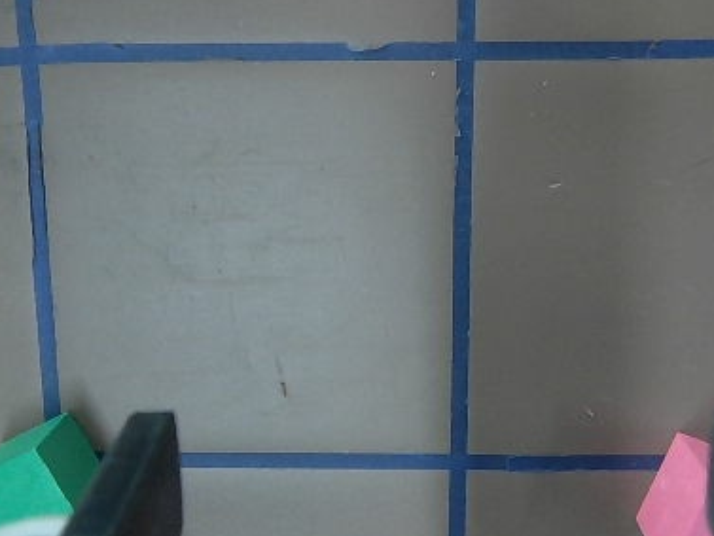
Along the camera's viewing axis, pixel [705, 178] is 18.8 in out.
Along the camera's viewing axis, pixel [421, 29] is 18.4 in out.
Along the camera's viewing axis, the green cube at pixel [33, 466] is 19.2 in out.
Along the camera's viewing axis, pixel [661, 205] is 19.0 in out.
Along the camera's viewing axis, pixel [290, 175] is 19.3 in out.
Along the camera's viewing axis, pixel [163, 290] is 20.1 in out.
